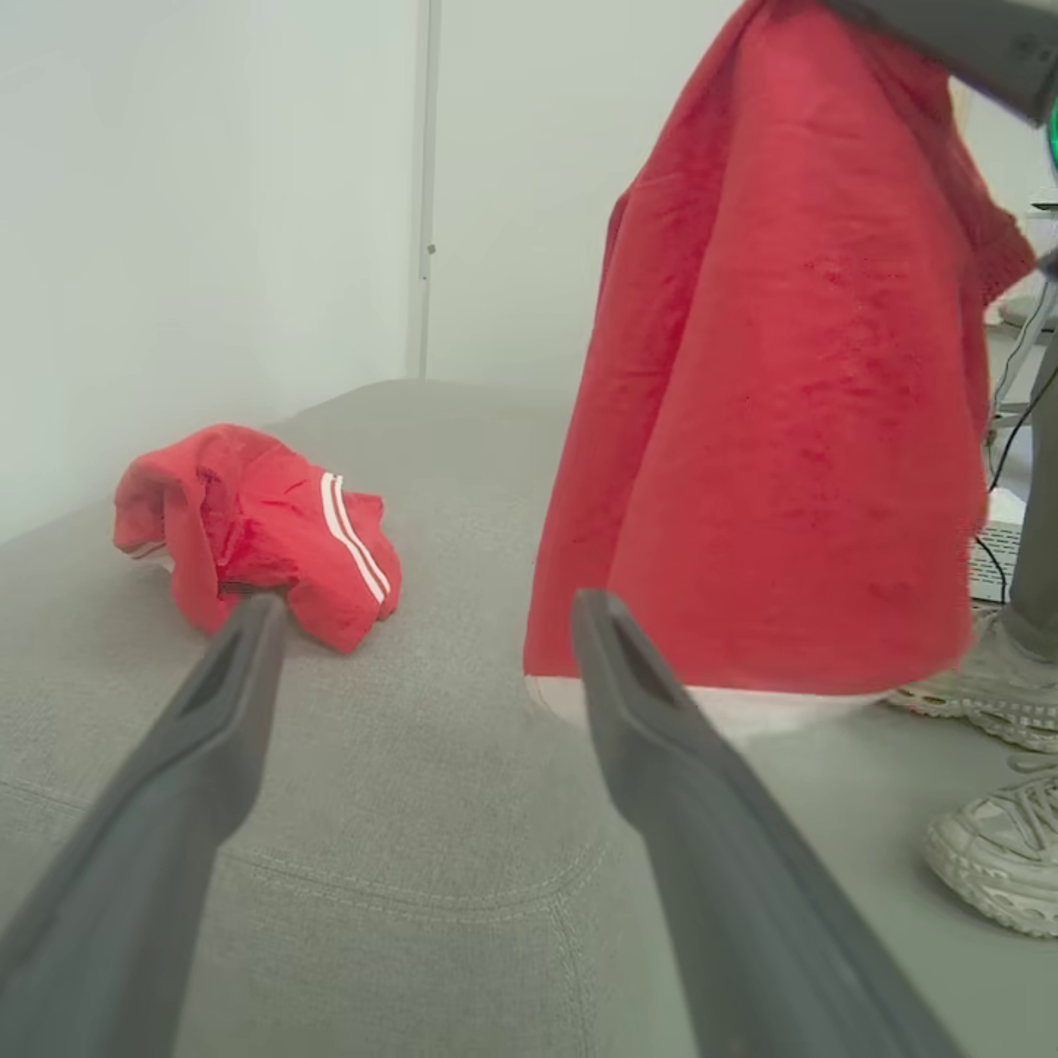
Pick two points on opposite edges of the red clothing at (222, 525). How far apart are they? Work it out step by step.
True size ≈ 15.9 cm
Opposite edges: (128, 472), (384, 617)
Size in the image = √((384 - 128)² + (617 - 472)²) = 294 px
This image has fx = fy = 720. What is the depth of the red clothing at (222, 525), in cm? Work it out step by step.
Depth = focal length · true size / size in the image = 720 · 15.9 / 294 = 38.9 cm
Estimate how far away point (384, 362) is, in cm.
159.9
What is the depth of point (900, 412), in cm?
19.1
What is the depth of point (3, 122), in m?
0.63
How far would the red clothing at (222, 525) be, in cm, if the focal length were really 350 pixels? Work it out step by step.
Depth = focal length · true size / size in the image = 350 · 15.9 / 294 = 18.9 cm
